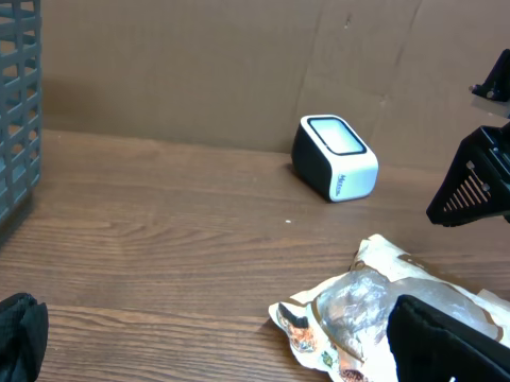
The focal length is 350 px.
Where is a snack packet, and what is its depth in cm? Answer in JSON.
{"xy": [330, 318], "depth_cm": 28.3}
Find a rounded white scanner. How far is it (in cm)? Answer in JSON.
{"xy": [334, 158], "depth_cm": 47.3}
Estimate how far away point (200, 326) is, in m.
0.290
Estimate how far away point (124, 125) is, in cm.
61.4
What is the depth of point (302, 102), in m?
0.585
